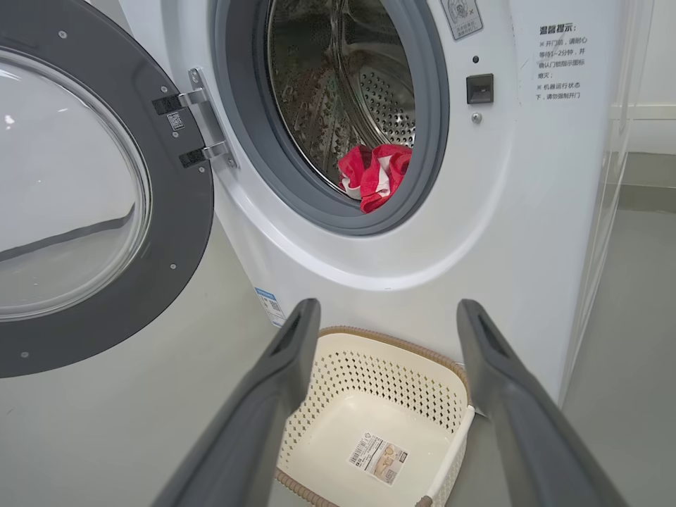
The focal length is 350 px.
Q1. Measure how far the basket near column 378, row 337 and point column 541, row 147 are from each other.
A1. Roughly 13.4 inches

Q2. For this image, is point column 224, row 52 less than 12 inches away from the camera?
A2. No

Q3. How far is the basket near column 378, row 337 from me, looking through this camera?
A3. Roughly 19.3 inches

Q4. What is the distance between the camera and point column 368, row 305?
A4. Roughly 18.7 inches

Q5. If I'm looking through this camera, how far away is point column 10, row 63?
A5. Roughly 14.3 inches

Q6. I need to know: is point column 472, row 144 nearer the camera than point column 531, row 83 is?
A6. No

